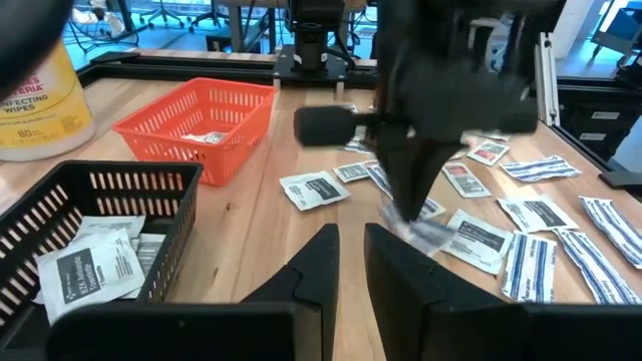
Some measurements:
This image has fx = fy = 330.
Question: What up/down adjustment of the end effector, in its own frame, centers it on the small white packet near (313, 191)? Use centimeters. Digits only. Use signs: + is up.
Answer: -6.3

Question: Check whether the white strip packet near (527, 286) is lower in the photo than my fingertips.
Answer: yes

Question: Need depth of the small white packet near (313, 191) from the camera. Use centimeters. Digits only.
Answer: 32.7

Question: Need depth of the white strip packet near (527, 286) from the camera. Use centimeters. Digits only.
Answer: 24.4

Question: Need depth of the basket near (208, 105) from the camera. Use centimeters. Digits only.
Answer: 42.8

